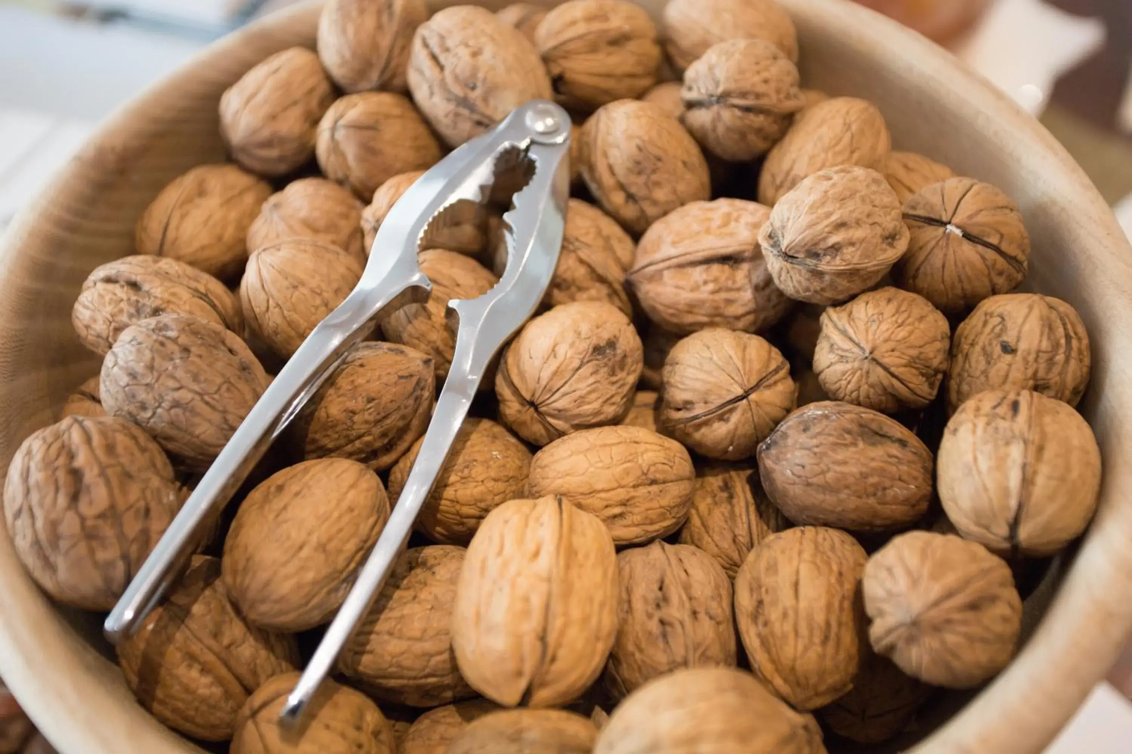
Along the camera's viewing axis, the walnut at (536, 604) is 24.1 cm out.
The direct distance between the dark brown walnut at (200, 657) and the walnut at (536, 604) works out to 7.4 cm.
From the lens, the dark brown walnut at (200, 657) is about 25.3 cm away.
